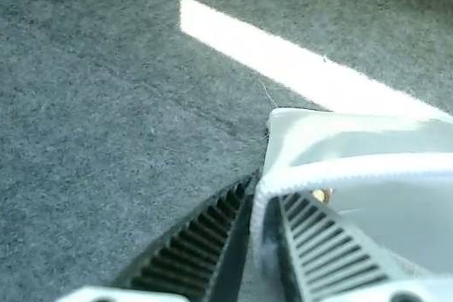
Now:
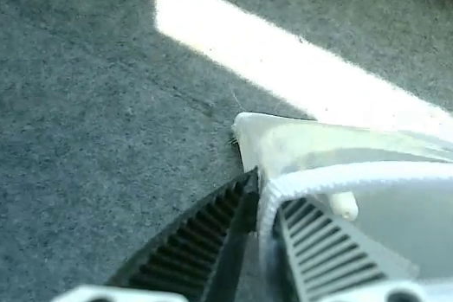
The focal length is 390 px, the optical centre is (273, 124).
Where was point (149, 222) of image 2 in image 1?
hidden
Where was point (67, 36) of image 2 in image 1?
[94, 59]
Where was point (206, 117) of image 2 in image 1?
[230, 136]
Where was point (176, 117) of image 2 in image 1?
[199, 137]
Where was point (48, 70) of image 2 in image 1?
[74, 91]
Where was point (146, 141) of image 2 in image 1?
[168, 161]
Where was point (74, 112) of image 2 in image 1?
[97, 133]
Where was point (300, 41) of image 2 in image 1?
[325, 60]
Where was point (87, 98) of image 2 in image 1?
[111, 118]
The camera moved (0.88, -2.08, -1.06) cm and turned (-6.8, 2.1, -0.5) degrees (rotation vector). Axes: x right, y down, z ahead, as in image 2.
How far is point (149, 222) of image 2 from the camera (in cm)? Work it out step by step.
In image 1: hidden, so can't triangulate
Depth ≈ 28.0 cm
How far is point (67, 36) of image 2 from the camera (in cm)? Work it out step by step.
In image 1: (94, 59)
Lens distortion: small
Corrected for the turn = (94, 59) rotated by (6.8, -2.1, 0.5) degrees = (72, 7)
Disparity in y = 7 - 36 = -29 px
Pixels from centre = 7 - 124 = -117 px
Depth = (focal length · move down - pixels from centre · move ahead) / disparity = (390 · (-2.08) - (-117) · (-1.06)) / (-29) = (-811.2 - 124.02) / (-29) = -935.22 / (-29) = 32.2 cm
